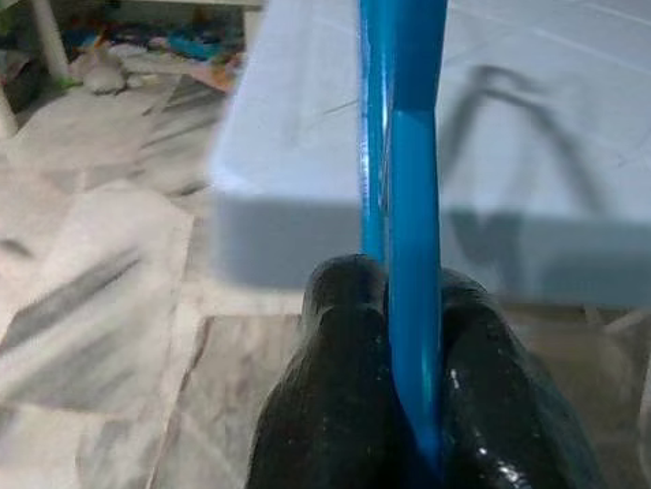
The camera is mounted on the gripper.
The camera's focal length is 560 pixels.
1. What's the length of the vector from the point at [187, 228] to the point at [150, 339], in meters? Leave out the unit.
0.337
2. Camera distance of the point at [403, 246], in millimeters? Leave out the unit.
69
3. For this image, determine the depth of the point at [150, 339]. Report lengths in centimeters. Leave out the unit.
107.3
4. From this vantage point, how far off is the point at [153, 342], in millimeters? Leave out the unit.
1070
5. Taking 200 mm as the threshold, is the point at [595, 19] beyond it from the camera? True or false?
True.
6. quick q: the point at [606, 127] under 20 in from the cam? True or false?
True.
